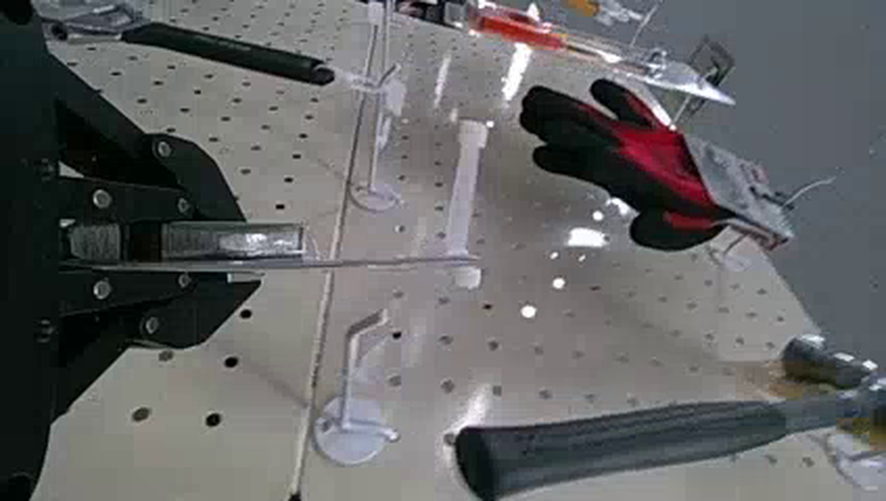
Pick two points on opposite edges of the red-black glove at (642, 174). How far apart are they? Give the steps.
Physical size ≈ 16.1 cm
Opposite edges: (537, 90), (715, 232)
Apparent size = √((715 − 537)² + (232 − 90)²) = 228 px
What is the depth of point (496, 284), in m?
0.307
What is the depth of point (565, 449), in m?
0.132
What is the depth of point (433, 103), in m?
0.457
